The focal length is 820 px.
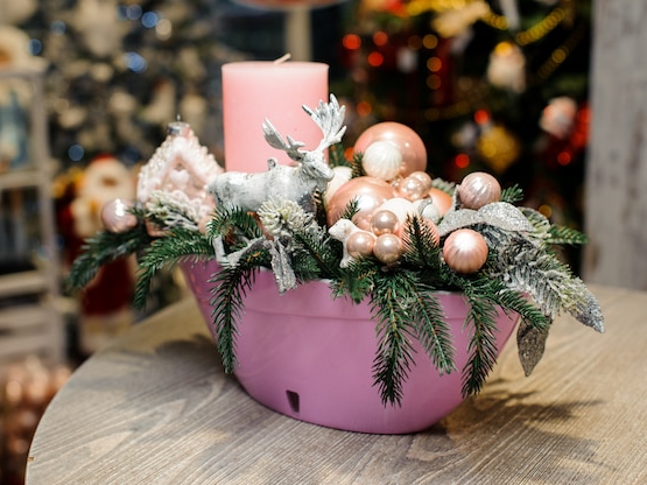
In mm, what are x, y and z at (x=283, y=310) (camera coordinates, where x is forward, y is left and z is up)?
(790, 38, -66)

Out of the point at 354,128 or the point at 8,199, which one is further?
the point at 354,128

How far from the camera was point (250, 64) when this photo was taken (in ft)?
2.95

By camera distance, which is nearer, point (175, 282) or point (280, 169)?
point (280, 169)

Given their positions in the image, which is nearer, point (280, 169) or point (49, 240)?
point (280, 169)

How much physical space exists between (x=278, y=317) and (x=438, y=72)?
6.32 ft

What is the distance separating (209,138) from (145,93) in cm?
28

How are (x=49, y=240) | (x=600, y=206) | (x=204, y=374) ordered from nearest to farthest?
(x=204, y=374) → (x=600, y=206) → (x=49, y=240)

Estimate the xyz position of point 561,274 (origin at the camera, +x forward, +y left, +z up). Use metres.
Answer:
(0.72, -0.21, -0.03)

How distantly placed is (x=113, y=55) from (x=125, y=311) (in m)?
0.84

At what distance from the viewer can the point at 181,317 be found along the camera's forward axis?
3.77 ft

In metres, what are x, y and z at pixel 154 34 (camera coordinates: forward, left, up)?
(2.78, 0.57, 0.71)

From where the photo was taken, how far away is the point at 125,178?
254cm

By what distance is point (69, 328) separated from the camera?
106 inches

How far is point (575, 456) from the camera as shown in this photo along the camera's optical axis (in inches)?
29.4

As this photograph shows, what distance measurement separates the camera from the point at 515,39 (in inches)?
90.5

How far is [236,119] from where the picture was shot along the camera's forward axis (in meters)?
0.89

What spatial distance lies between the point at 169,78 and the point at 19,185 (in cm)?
72

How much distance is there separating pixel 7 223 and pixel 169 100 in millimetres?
703

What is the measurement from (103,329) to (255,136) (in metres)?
1.92

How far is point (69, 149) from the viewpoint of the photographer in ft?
8.82

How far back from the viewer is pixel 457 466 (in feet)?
2.42

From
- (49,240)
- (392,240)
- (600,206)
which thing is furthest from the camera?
(49,240)
